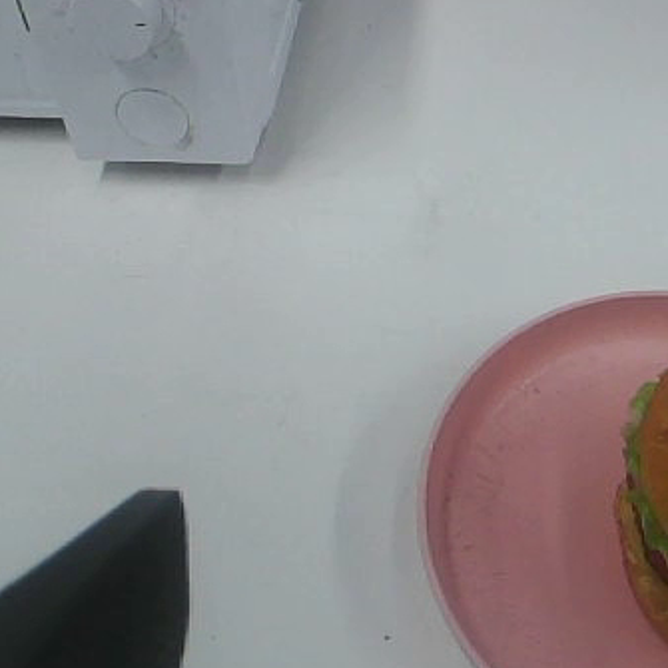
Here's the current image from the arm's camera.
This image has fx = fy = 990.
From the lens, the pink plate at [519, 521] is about 38.9 centimeters away.
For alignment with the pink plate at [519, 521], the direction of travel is right.
